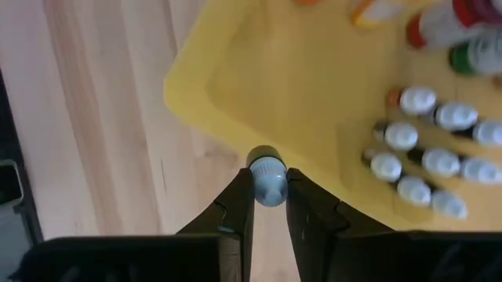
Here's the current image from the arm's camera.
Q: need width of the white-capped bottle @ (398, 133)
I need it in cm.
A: 2.0 centimeters, roughly.
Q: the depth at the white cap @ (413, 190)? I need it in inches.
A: About 7.3 inches from the camera.
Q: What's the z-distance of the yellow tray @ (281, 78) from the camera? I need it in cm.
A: Looks like 22.3 centimeters.
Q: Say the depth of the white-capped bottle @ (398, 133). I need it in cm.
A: Estimated at 18.2 centimeters.
